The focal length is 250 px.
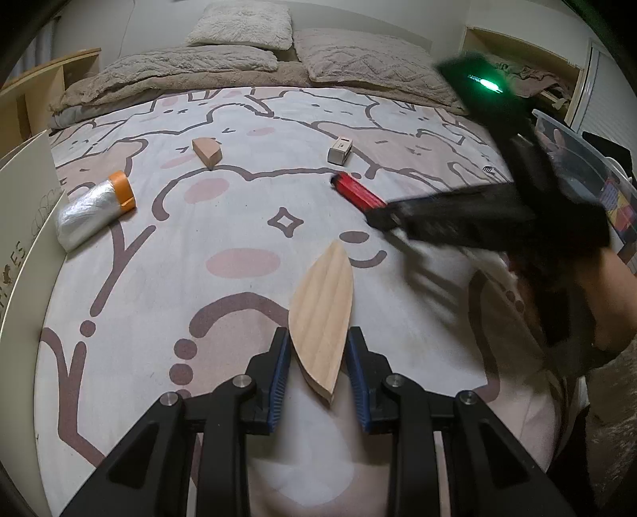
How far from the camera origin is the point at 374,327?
5.41 inches

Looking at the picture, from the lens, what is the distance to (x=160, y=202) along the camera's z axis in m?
0.192

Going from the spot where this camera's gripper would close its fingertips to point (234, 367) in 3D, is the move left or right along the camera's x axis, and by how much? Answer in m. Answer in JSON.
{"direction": "left", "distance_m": 0.041}

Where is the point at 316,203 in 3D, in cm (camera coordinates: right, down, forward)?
(0.0, -6.1, 20.9)

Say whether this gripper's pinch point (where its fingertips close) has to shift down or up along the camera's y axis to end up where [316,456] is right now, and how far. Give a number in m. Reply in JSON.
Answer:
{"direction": "down", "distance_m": 0.049}

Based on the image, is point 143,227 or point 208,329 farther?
point 143,227

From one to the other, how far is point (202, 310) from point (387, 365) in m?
0.104

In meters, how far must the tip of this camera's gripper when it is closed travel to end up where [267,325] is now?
0.027

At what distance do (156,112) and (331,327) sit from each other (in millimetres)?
615

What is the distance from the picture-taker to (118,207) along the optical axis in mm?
161

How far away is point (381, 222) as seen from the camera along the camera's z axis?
186 mm

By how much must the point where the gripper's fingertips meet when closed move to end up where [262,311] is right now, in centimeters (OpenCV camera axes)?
(-3.0, -1.3, 0.5)

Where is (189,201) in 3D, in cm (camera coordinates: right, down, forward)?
(-11.6, -6.6, 19.5)

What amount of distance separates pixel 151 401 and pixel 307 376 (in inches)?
3.26

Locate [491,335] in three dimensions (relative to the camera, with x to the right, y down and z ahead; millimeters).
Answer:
(127, 45, 139)

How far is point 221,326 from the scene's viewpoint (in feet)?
0.413

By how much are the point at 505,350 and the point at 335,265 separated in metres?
0.140

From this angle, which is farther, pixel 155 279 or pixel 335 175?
pixel 335 175

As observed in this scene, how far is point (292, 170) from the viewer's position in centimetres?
24.3

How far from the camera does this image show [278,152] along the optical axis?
273mm

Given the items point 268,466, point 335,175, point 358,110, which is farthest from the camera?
point 358,110

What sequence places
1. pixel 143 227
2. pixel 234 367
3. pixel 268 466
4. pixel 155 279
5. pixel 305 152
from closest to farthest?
pixel 268 466 < pixel 234 367 < pixel 155 279 < pixel 143 227 < pixel 305 152

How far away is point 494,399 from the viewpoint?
0.108 meters

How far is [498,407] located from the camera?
10.4 centimetres

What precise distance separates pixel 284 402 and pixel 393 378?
0.057m

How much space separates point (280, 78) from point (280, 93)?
7.21 inches

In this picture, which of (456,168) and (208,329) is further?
(456,168)
